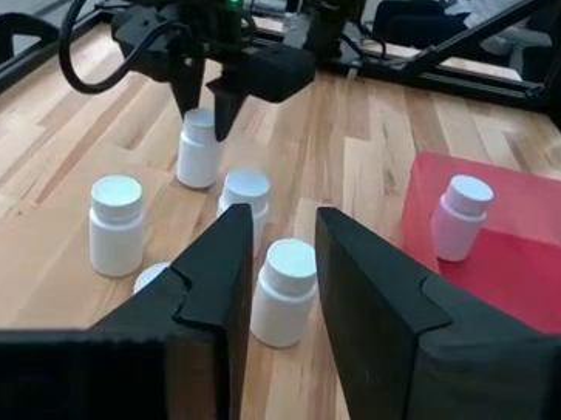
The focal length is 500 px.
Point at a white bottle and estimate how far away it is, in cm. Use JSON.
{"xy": [288, 275], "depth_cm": 31.5}
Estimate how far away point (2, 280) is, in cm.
36.4
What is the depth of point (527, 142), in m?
0.678
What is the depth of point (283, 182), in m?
0.519
